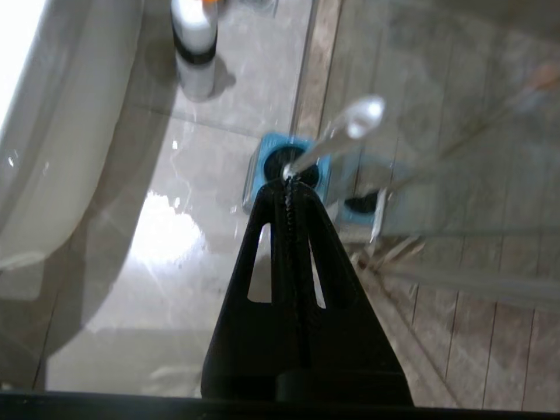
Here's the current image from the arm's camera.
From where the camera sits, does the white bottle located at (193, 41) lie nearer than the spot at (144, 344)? Yes
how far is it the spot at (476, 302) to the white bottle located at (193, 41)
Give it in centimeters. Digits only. 67.4
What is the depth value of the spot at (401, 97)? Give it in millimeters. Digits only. 755
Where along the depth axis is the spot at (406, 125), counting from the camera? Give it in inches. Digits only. 29.5
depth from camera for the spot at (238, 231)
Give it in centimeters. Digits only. 66.9
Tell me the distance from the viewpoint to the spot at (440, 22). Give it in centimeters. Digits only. 80.2
